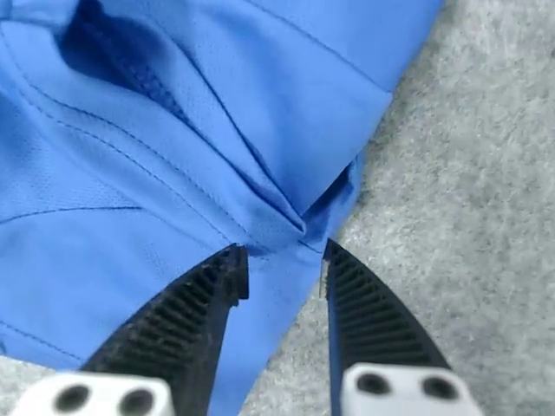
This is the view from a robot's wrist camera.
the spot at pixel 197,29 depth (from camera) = 113 millimetres
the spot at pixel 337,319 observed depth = 96 millimetres
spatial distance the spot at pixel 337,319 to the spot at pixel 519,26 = 102 millimetres
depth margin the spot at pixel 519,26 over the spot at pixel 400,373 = 40 millimetres
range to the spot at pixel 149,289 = 144 millimetres
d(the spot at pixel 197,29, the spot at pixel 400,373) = 101 millimetres
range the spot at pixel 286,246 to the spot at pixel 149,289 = 53 millimetres
